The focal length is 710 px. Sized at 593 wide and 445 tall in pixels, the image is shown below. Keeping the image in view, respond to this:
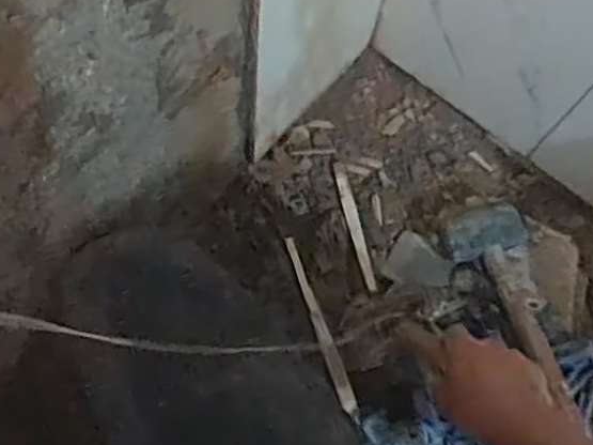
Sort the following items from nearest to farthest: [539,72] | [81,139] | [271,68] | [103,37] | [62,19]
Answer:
[62,19]
[103,37]
[81,139]
[271,68]
[539,72]

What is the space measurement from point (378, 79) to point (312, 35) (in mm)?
233

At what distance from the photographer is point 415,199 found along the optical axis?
94.3cm

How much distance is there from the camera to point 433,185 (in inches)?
37.32

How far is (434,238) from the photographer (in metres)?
0.921

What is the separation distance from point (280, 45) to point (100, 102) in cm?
24.0

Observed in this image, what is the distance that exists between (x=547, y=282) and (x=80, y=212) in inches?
22.81

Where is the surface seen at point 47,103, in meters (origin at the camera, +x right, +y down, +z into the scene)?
(-0.163, -0.078, 0.451)

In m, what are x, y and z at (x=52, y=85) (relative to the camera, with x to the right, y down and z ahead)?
(-0.157, -0.089, 0.444)

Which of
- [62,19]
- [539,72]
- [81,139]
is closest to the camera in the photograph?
[62,19]

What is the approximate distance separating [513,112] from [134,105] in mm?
508

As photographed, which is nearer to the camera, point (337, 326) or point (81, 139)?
point (81, 139)

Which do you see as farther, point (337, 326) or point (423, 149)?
point (423, 149)

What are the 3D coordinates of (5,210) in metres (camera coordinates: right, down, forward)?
(-0.212, -0.009, 0.499)

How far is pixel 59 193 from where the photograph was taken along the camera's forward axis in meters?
0.552

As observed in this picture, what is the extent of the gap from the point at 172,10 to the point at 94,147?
0.406 ft

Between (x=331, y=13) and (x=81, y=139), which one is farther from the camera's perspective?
(x=331, y=13)

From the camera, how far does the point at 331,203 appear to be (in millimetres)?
919

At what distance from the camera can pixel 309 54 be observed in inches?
31.23

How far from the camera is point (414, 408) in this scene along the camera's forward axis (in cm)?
79.8

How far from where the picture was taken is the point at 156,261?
0.628 meters

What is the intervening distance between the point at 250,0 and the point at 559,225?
1.794 feet

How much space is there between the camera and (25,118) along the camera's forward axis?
0.443 m
